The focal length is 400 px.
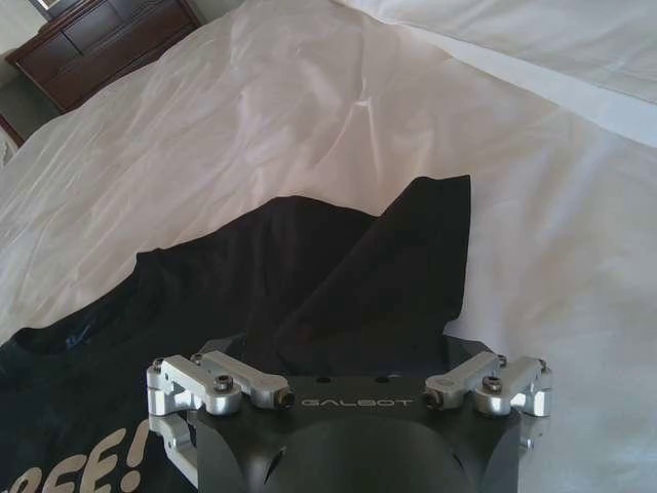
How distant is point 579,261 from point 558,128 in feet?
0.411

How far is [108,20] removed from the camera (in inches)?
94.80

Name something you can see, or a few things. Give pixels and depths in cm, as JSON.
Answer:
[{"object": "raised black sleeve", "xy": [401, 278], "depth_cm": 26.1}]

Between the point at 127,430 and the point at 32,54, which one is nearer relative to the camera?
the point at 127,430

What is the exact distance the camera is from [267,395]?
0.391 ft

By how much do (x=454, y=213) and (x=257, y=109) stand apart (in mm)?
425

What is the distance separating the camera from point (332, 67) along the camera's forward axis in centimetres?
58.5

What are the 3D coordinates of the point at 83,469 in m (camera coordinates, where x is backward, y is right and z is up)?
(-0.306, -0.185, -0.169)

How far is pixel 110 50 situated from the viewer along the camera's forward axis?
8.214 feet

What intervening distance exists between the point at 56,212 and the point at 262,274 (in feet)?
1.786

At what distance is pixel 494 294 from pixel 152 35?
9.505ft

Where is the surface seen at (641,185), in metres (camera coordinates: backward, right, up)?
(-0.236, 0.187, 0.038)

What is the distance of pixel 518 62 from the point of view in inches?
12.84

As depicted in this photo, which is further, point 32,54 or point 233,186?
point 32,54

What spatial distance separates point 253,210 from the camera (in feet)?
1.349

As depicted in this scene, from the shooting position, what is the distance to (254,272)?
35.9 centimetres

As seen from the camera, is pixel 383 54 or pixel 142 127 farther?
pixel 142 127

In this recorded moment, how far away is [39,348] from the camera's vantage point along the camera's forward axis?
1.423ft
